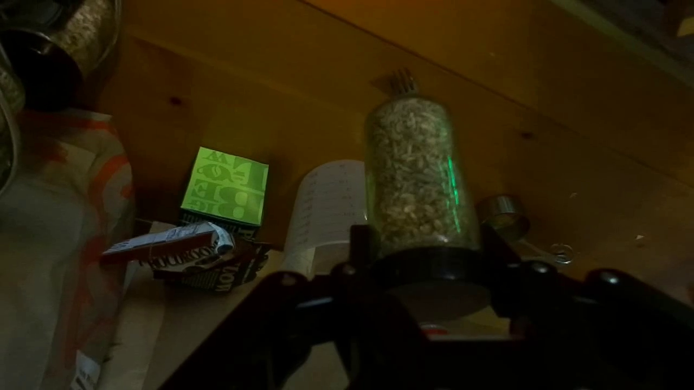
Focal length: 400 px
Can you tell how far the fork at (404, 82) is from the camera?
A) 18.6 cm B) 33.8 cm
B

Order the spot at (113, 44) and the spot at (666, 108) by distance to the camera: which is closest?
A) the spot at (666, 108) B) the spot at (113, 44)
B

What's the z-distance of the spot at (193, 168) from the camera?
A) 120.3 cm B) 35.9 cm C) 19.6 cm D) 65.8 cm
B

